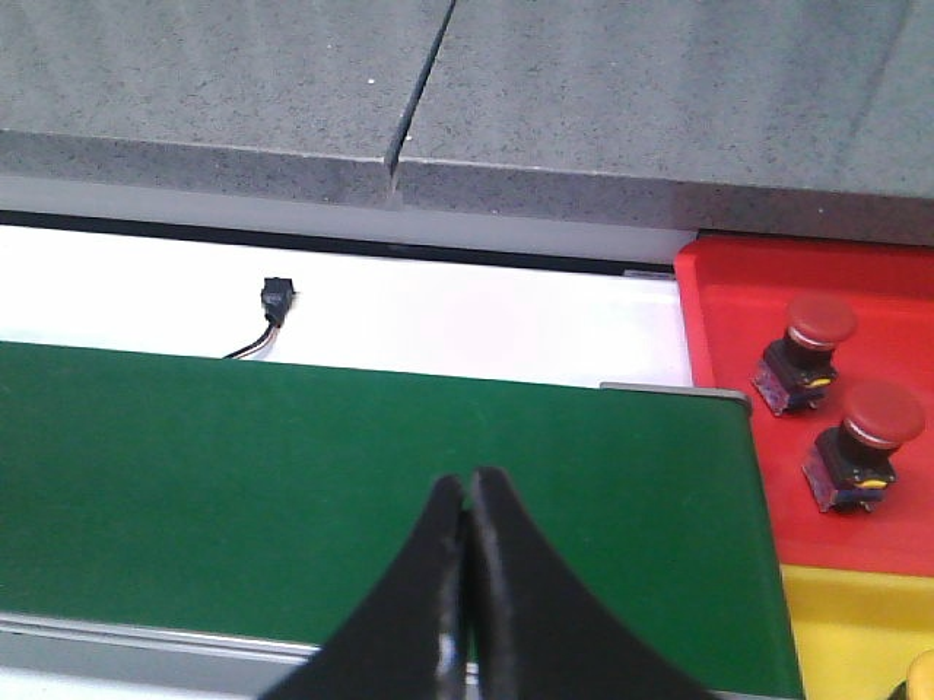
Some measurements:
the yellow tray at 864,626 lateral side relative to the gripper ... right
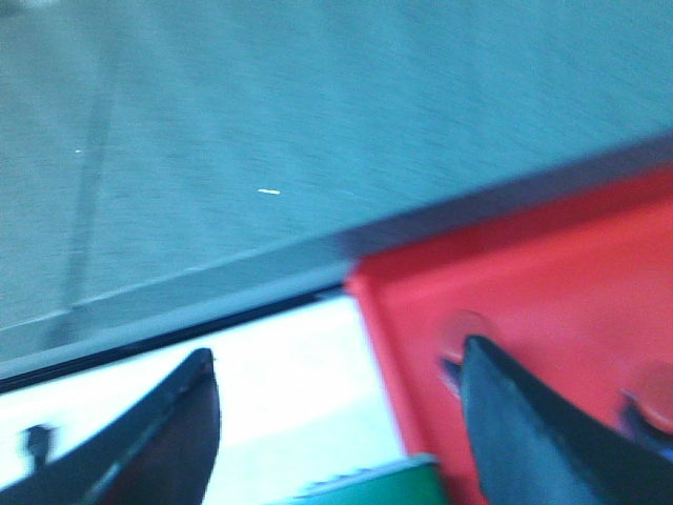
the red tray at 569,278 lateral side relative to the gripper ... right
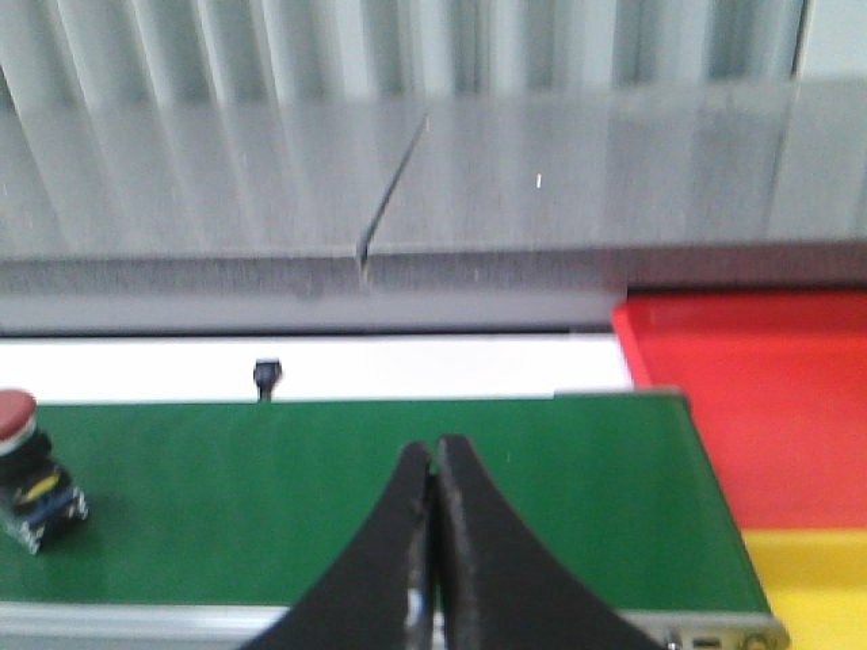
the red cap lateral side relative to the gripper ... left
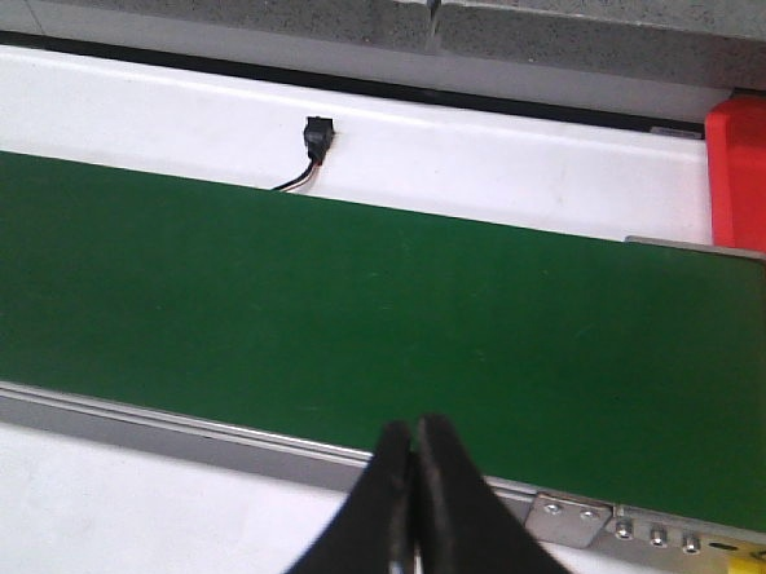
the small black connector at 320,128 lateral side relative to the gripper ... left
